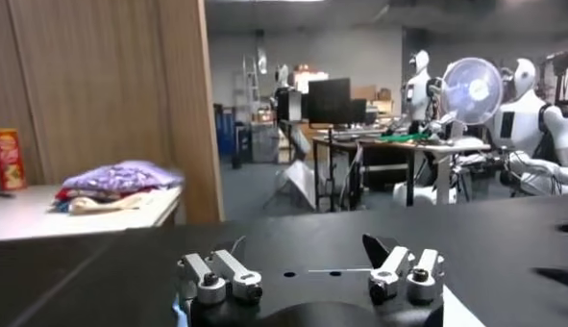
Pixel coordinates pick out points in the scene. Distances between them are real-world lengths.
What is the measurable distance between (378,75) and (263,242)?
22.864 ft

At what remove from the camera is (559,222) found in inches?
22.19

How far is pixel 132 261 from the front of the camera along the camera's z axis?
1.645 ft

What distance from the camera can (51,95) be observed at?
1233 mm

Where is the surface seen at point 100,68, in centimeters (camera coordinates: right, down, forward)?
(-72.3, -37.2, 126.5)

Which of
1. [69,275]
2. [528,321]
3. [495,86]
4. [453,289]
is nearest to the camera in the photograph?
[528,321]

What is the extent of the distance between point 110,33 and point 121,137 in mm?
407

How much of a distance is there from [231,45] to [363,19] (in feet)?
9.47

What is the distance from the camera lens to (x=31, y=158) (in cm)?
125.5

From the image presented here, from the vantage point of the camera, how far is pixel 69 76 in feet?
4.07

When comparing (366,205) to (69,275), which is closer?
(69,275)

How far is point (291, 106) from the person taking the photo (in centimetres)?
310.5

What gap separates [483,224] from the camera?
573 mm

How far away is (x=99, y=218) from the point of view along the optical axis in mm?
739

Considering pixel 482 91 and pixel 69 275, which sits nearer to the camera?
pixel 69 275

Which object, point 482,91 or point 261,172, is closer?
point 482,91

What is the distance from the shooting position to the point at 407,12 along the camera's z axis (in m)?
6.51

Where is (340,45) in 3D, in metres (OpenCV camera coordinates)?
(1.229, -2.539, 6.815)

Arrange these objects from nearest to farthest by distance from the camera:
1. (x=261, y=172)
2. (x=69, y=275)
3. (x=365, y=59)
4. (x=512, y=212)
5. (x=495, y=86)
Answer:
(x=69, y=275) < (x=512, y=212) < (x=495, y=86) < (x=261, y=172) < (x=365, y=59)

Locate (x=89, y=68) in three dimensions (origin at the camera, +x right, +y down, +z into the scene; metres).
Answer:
(-0.757, -0.369, 1.253)

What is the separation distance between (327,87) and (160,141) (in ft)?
4.36

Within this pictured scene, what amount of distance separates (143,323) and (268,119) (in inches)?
252.52

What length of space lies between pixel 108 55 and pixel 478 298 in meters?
1.41
